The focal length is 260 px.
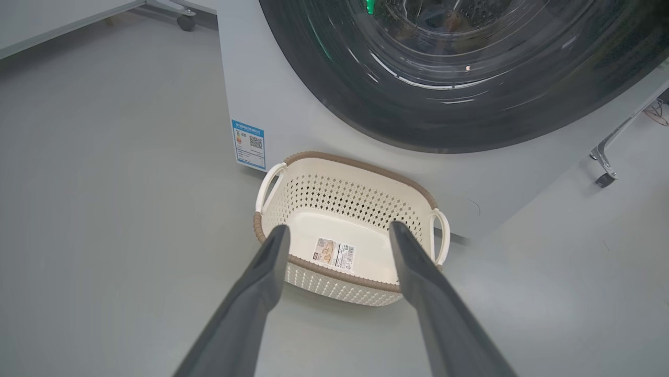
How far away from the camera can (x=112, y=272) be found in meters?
0.36

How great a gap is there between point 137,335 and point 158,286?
70mm

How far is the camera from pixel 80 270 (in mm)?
344

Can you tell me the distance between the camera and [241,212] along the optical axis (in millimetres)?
495

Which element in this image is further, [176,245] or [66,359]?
[176,245]

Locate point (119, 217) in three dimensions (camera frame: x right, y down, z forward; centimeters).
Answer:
(-35.7, 3.0, 40.6)

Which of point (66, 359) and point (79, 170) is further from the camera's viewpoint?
point (79, 170)

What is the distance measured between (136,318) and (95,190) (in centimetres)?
23.1

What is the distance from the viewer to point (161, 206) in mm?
444

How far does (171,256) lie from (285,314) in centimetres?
21.1

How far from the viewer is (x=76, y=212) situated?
0.38 m

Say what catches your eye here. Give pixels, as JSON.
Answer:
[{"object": "washing machine door", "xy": [397, 120]}, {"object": "white washing machine", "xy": [292, 105]}, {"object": "blue energy sticker", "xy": [248, 144]}, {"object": "basket", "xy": [360, 167]}]

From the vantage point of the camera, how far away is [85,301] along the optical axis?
12.95 inches

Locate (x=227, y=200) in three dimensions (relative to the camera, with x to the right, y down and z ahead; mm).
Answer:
(-214, 3, 497)

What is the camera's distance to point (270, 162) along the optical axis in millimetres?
494

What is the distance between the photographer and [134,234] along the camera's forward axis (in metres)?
0.40

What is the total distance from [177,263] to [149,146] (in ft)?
0.84

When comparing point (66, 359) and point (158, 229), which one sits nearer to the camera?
point (66, 359)
